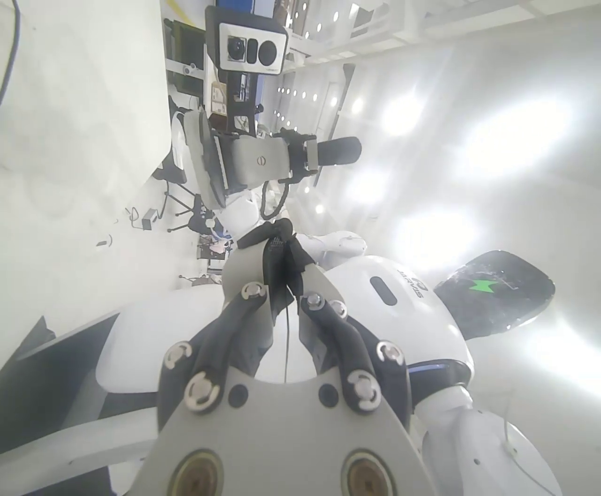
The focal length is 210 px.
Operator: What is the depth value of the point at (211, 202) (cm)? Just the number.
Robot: 19.8
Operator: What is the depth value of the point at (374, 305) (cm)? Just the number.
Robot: 37.9
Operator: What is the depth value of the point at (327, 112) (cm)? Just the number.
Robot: 572.1
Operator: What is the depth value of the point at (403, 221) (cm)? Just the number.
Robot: 326.0
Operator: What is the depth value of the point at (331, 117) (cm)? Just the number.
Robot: 562.8
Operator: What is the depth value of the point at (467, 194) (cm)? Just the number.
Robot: 241.7
